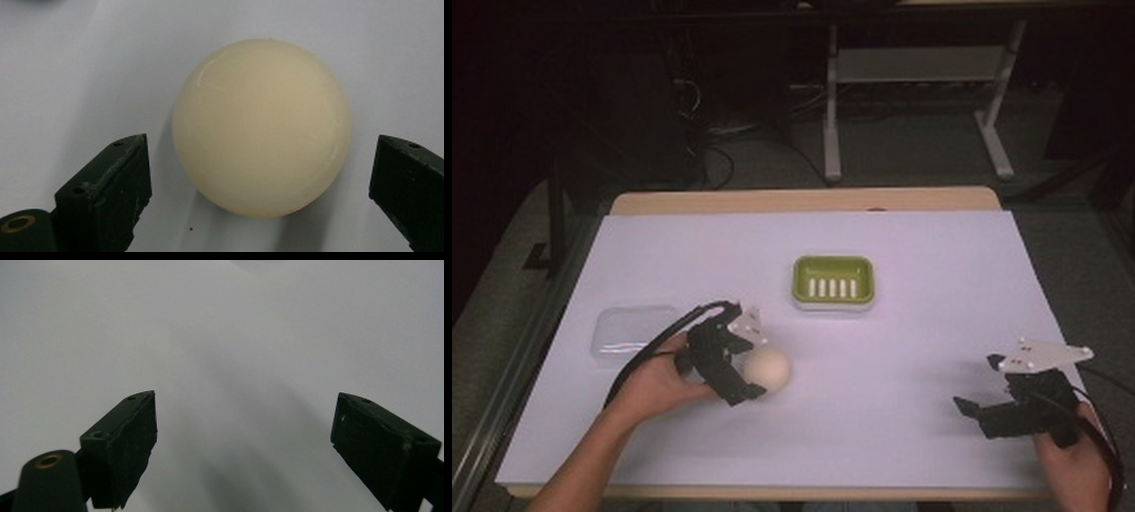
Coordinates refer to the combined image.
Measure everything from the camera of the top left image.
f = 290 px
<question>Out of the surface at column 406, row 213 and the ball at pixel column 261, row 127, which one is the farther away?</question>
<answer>the ball at pixel column 261, row 127</answer>
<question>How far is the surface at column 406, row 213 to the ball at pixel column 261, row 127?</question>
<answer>1.9 inches</answer>
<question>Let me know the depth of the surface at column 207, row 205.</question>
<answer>5.1 inches</answer>
